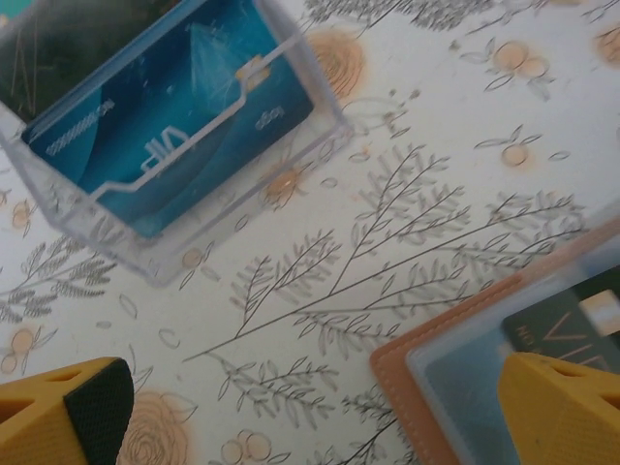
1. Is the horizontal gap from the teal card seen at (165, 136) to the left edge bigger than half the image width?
no
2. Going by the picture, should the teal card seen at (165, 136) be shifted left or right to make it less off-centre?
right
